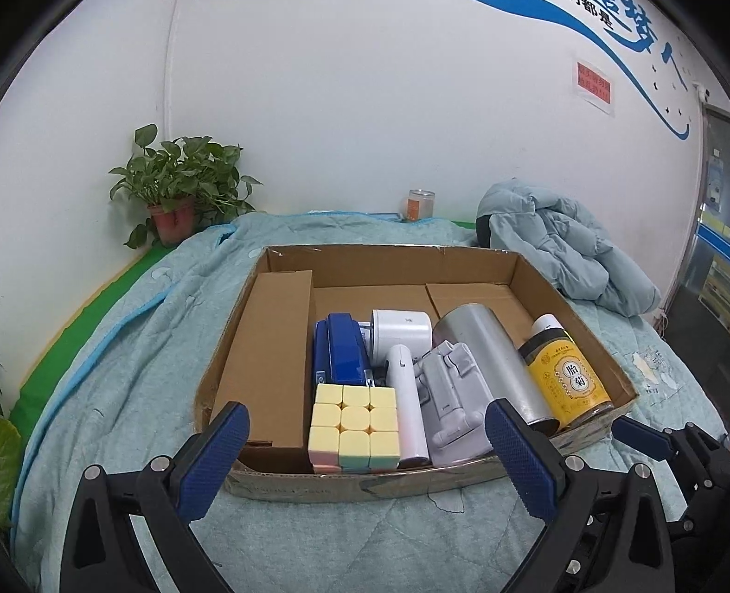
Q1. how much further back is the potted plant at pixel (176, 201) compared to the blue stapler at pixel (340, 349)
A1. It's 385 mm farther away.

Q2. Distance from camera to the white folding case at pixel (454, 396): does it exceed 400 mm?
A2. No.

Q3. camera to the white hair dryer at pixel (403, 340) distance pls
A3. Somewhere near 264 mm.

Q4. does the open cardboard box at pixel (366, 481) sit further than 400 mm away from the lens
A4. No.

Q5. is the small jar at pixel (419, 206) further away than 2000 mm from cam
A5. No.

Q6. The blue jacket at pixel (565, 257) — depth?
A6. 481 mm, roughly.

